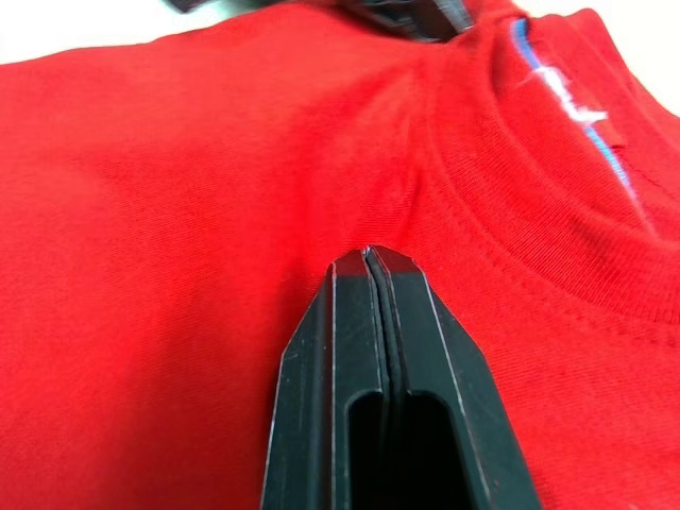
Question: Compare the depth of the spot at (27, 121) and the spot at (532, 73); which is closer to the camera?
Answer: the spot at (27, 121)

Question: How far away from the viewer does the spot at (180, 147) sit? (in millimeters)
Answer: 105 mm

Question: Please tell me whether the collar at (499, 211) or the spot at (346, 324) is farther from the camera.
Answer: the collar at (499, 211)

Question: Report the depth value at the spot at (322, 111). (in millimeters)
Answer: 121 mm

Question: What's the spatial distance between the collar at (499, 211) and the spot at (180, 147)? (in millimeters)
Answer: 84 mm

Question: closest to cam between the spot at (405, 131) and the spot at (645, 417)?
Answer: the spot at (645, 417)

